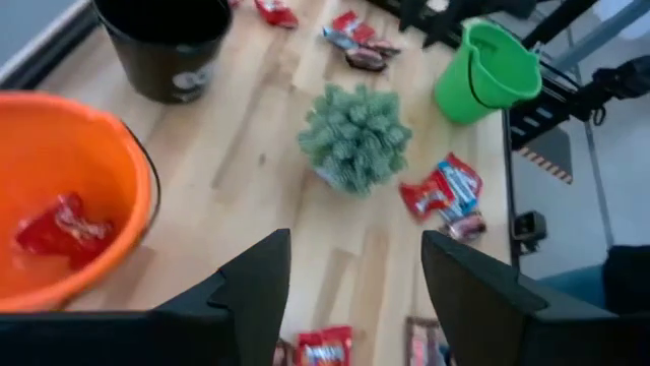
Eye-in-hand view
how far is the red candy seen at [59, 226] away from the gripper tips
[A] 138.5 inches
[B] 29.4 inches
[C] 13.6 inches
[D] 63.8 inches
C
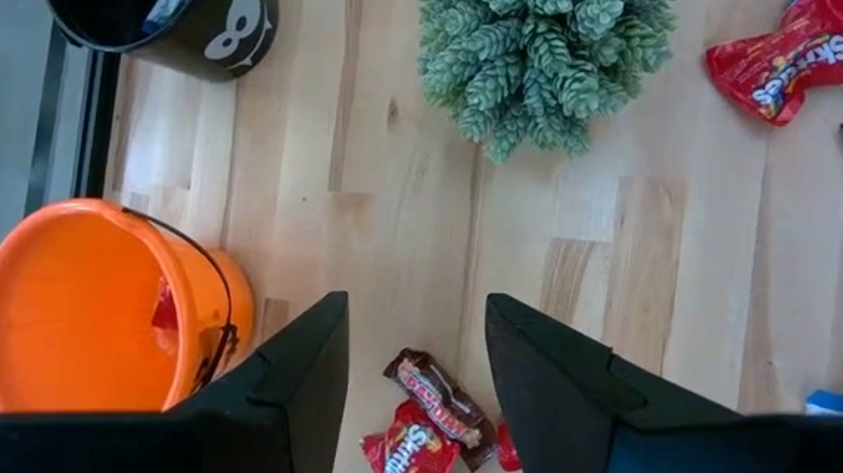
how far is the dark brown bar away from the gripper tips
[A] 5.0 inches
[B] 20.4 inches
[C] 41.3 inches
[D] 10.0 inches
D
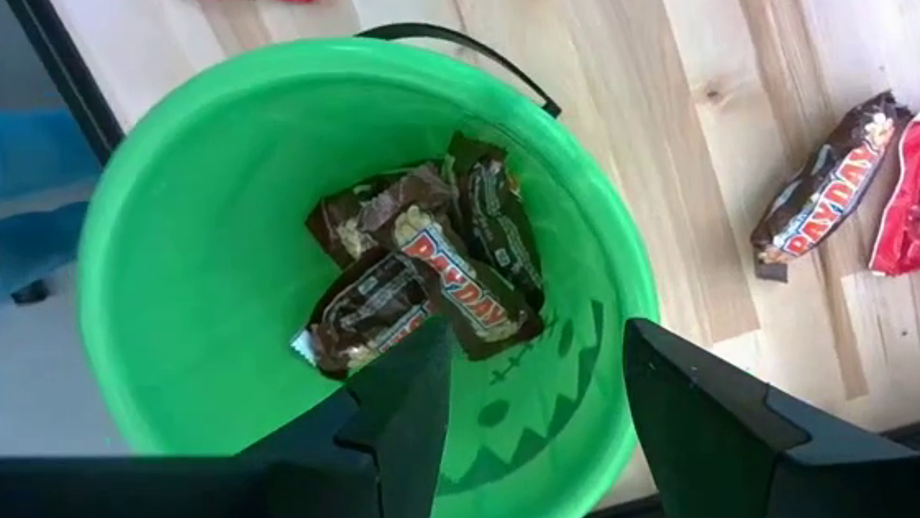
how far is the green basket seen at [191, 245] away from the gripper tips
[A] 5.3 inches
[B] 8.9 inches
A
